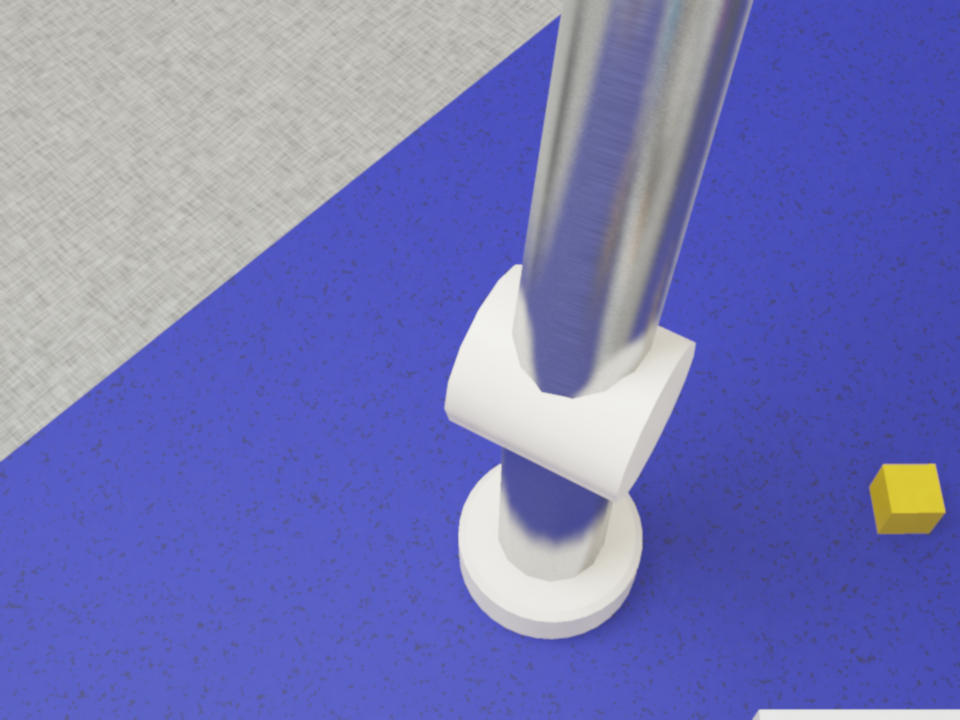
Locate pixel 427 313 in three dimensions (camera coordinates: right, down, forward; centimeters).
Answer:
(-3.2, -2.9, 81.2)

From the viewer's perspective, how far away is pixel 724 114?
894 millimetres

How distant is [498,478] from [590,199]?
0.302 meters

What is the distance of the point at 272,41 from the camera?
86.45 inches

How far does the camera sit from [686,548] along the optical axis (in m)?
0.734

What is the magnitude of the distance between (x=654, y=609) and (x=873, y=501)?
143 mm

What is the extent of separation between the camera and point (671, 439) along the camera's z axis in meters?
0.768

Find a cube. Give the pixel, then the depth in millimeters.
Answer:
(906,499), 718 millimeters

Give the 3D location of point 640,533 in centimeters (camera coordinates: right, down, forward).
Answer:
(8.6, 9.3, 70.4)

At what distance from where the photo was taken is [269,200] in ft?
6.651

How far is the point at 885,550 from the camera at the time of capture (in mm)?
734

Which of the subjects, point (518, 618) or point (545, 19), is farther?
point (545, 19)

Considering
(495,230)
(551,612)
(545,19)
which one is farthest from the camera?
(545,19)

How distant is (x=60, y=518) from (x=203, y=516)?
0.081 metres

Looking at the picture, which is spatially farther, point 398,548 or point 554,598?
point 398,548

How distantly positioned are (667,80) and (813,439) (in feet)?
1.371

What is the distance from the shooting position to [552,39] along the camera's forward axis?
0.929 m

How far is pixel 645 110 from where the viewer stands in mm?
406
